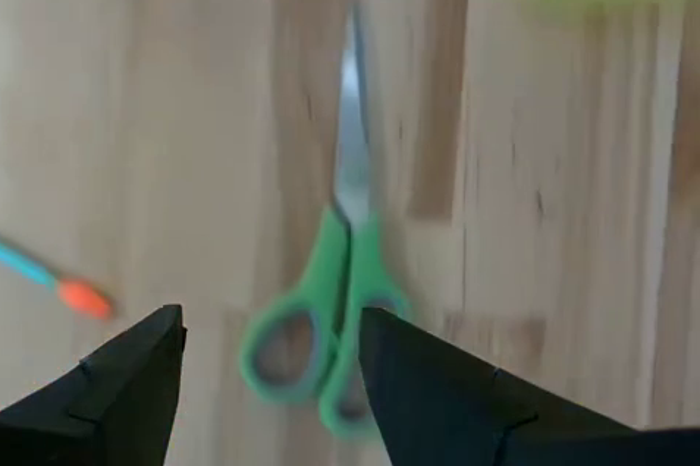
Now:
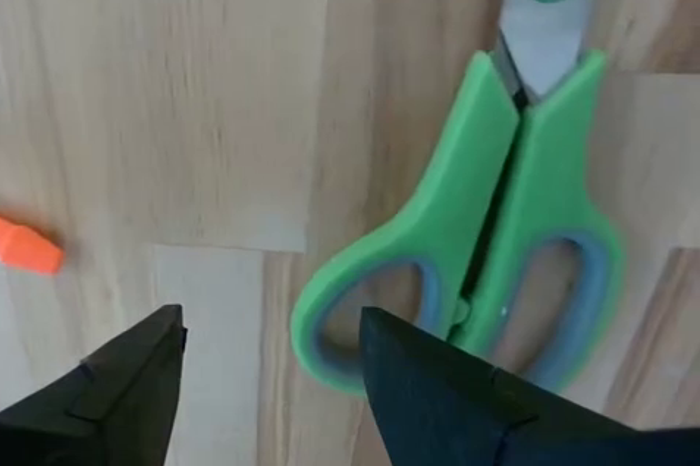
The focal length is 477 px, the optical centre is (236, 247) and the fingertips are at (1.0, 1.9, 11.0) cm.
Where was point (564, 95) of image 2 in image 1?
[366, 225]
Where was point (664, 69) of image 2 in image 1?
[414, 217]
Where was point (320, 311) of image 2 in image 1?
[257, 343]
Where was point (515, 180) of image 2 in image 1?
[351, 267]
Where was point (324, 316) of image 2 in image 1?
[259, 347]
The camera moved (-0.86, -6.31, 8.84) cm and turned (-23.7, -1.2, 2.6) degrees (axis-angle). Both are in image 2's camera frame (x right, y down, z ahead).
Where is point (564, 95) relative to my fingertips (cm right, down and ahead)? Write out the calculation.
In image 1: (366, 225)
Lens distortion: small
Corrected for the turn = (366, 225) rotated by (23.7, 1.2, -2.6) degrees = (387, 3)
Shift in x = 387 - 564 = -177 px
Pixels from centre = 387 - 236 = 151 px
Depth = (focal length * move right - pixels from centre * move ahead) / shift = (477 * (-0.86) - 151 * 8.84) / (-177) = (-410.22 - 1334.84) / (-177) = -1745.06 / (-177) = 9.9 cm
Right of the camera = (x - centre x) * depth / focal length = (564 - 236) * 9.9 / 477 = 6.8 cm
Down from the camera = (y - centre y) * depth / focal length = (95 - 247) * 9.9 / 477 = -3.2 cm
Offset = (right, down, depth) - fingertips = (6.8, -3.2, 9.9) - (1.0, 1.9, 11.0) = (5.8, -5.1, -1.1) cm
Between the fingers? no
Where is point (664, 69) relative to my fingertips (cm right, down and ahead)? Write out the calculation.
In image 1: (414, 217)
Lens distortion: small
Corrected for the turn = (414, 217) rotated by (23.7, 1.2, -2.6) degrees = (443, -11)
Shift in x = 443 - 664 = -221 px
Pixels from centre = 443 - 236 = 207 px
Depth = (focal length * move right - pixels from centre * move ahead) / shift = (477 * (-0.86) - 207 * 8.84) / (-221) = (-410.22 - 1829.88) / (-221) = -2240.1 / (-221) = 10.1 cm
Right of the camera = (x - centre x) * depth / focal length = (664 - 236) * 10.1 / 477 = 9.1 cm
Down from the camera = (y - centre y) * depth / focal length = (69 - 247) * 10.1 / 477 = -3.8 cm
Offset = (right, down, depth) - fingertips = (9.1, -3.8, 10.1) - (1.0, 1.9, 11.0) = (8.1, -5.7, -0.9) cm
Between the fingers? no
